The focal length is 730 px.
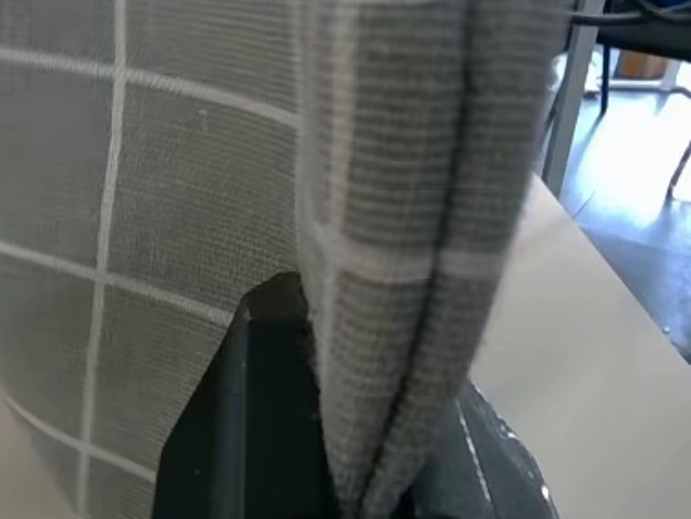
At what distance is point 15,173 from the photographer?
11.2 cm

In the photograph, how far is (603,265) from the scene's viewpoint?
30.3 centimetres

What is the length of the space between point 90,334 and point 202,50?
0.171 feet

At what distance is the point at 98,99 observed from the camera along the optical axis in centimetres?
10.1

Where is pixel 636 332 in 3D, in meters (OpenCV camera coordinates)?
(0.100, 0.025, 0.262)

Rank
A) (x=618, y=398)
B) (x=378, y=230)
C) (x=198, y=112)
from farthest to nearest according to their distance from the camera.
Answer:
(x=618, y=398), (x=198, y=112), (x=378, y=230)

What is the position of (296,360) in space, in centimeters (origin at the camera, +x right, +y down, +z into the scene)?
(-0.5, 0.9, 6.8)

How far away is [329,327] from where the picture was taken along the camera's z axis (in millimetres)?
62

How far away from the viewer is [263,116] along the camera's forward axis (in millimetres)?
89

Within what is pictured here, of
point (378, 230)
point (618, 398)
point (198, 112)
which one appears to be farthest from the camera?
point (618, 398)

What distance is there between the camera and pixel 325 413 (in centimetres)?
6.3

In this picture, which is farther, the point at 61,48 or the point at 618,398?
the point at 618,398

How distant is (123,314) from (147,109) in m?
0.03

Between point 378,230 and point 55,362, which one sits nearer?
point 378,230

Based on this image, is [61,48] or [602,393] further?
[602,393]

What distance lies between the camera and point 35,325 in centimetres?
12.1

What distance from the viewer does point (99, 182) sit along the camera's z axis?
10.6 cm

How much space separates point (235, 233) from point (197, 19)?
0.03 metres

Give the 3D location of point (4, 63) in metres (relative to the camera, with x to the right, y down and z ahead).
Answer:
(-0.052, -0.030, 0.106)

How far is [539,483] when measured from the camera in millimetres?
64
